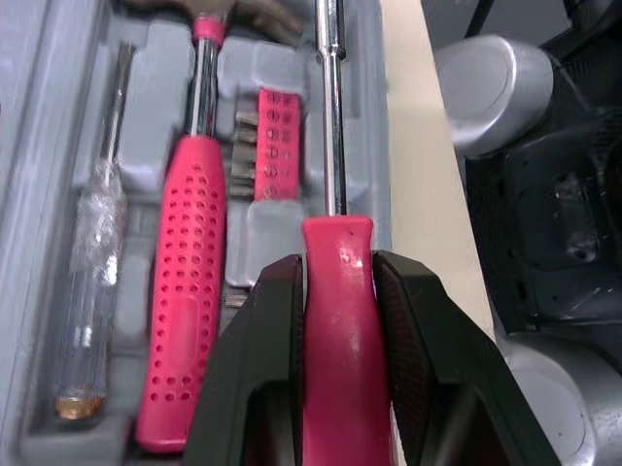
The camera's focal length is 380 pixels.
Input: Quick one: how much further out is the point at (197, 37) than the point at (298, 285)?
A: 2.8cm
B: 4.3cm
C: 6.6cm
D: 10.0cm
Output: C
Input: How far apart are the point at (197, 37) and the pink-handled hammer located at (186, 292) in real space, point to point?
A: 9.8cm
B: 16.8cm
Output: A
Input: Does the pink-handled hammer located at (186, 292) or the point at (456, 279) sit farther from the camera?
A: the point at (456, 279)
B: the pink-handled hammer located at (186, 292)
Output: A
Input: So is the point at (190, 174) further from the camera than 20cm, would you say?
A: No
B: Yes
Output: A
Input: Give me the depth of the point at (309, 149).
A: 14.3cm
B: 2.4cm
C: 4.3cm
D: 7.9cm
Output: A
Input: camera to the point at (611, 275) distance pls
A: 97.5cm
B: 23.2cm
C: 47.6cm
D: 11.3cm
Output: B
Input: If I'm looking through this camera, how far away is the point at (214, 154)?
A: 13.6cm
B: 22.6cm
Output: A
